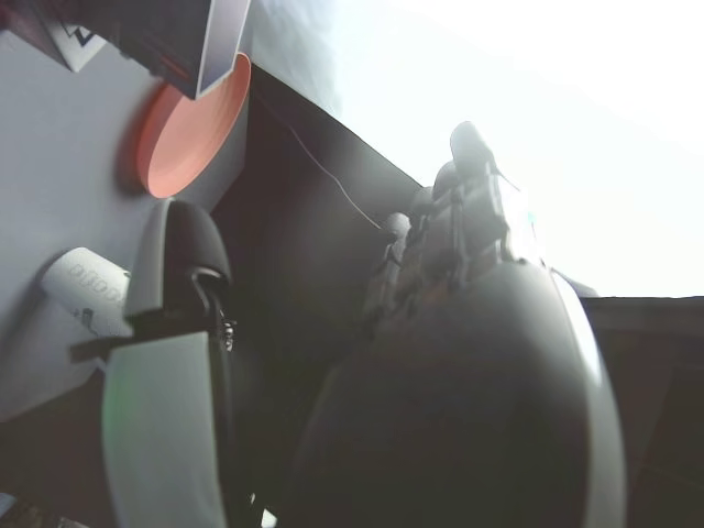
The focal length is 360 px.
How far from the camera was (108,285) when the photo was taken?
1.260 ft

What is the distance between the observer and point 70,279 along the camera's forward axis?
0.377m

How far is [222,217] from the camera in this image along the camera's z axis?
2.993ft

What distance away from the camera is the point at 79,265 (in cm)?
38.6
